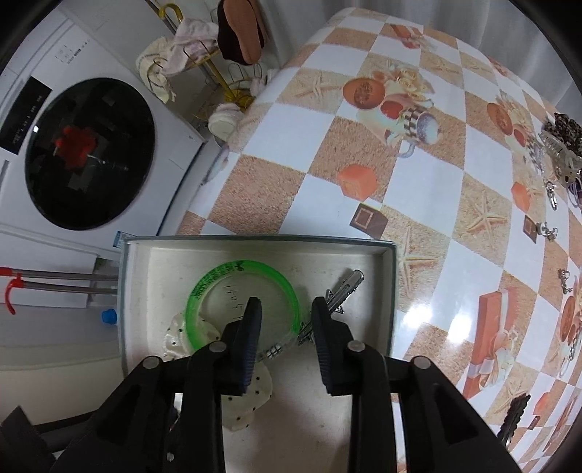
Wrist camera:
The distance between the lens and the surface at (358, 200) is 156 mm.
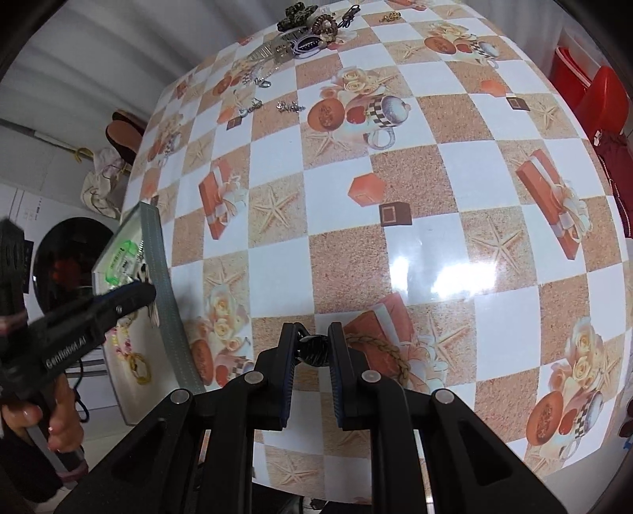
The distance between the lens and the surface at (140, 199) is 338 mm.
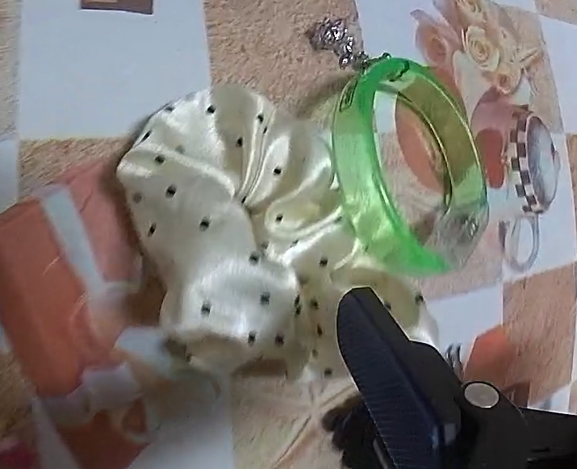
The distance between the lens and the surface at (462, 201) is 226 mm.
